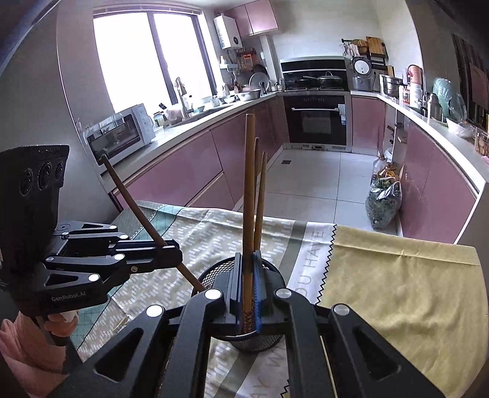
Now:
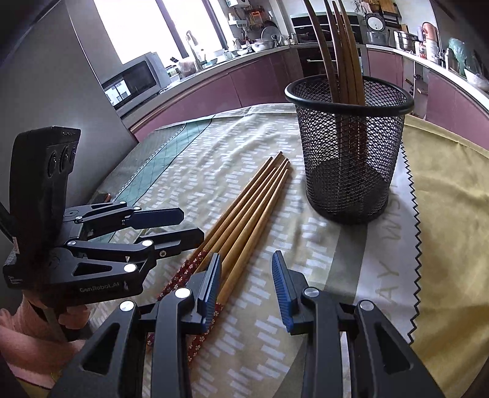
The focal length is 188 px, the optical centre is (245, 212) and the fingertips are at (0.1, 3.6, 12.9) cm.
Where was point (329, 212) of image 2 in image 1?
[232, 343]
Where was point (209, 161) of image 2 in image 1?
[168, 272]
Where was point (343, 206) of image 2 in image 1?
[237, 344]
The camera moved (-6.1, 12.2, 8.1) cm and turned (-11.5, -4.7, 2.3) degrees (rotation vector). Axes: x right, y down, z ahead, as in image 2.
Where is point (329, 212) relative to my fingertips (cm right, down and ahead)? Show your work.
Match in image 1: (232, 343)
Lens distortion: too large to triangulate
Estimated depth: about 14.1 cm
Right of the camera: about 6.7 cm
Down from the camera: about 0.0 cm
From the fingertips = (right, down, depth) - fingertips = (6.7, 0.0, 14.1) - (0.1, 3.6, 12.9) = (6.6, -3.6, 1.2) cm
If I closed now, would that point be between the fingertips? no
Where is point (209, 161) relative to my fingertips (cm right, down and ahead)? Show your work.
Match in image 1: (168, 272)
Lens distortion: too large to triangulate
Estimated depth: about 26.0 cm
Right of the camera: about -5.1 cm
Down from the camera: about -7.3 cm
From the fingertips = (right, down, depth) - fingertips = (-5.1, -7.3, 26.0) - (0.1, 3.6, 12.9) = (-5.2, -10.9, 13.1) cm
If I closed now, would that point be between the fingertips? no
